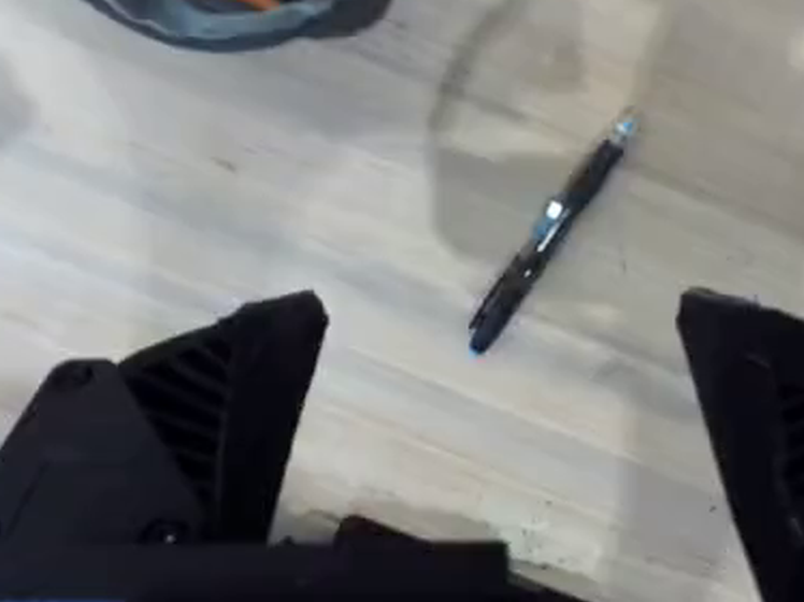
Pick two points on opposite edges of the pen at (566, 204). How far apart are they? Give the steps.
Physical size ≈ 14.3 cm
Edge pixels: (469, 347), (632, 110)
Apparent size = √((632 − 469)² + (347 − 110)²) = 288 px
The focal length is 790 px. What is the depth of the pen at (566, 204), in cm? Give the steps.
Depth = focal length × physical size ÷ apparent size = 790 × 14.3 ÷ 288 = 39.2 cm
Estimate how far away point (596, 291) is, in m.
0.396
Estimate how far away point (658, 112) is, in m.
0.364
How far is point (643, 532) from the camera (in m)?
0.440
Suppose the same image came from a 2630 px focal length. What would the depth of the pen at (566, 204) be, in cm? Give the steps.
Depth = focal length × physical size ÷ apparent size = 2630 × 14.3 ÷ 288 = 130.6 cm
